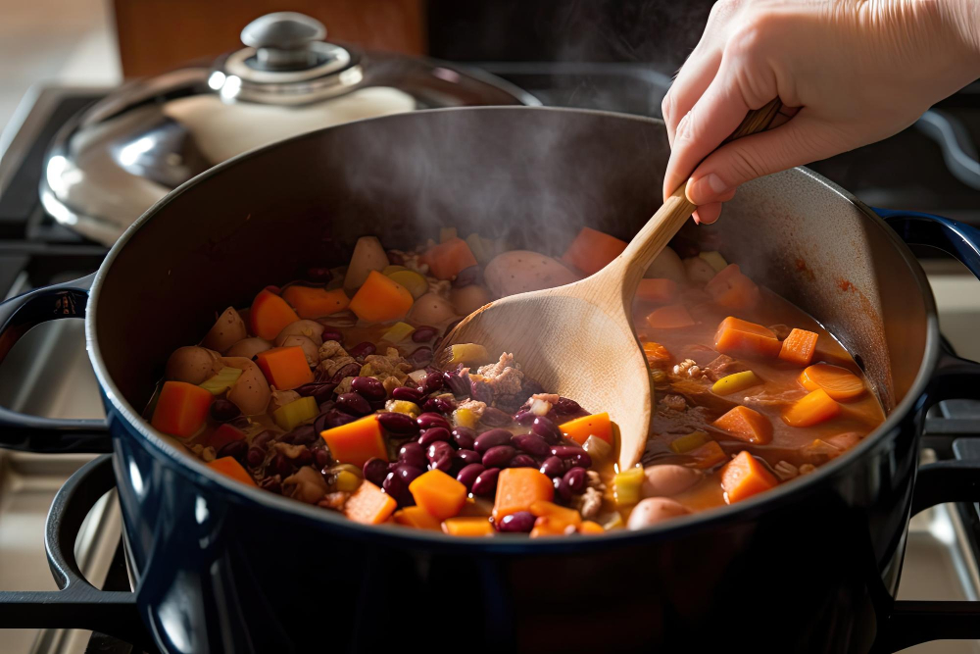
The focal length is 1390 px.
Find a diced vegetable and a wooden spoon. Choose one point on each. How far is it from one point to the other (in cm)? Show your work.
Diced vegetable: at (833, 381), depth ≈ 56.1 cm
Wooden spoon: at (590, 326), depth ≈ 54.0 cm
Gap in the image plane ≈ 10.2 cm
Depth gap = 56.1 - 54.0 = 2.1 cm
Total distance = sqrt(gap in the image plane^2 + depth gap^2) = sqrt(10.2^2 + 2.1^2) = 10.4 cm
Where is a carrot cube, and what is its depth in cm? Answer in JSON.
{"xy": [357, 441], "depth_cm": 51.5}
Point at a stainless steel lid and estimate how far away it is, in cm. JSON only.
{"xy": [236, 118], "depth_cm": 67.3}
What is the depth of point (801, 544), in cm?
39.5
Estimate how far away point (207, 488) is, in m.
0.386
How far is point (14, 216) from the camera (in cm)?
68.1
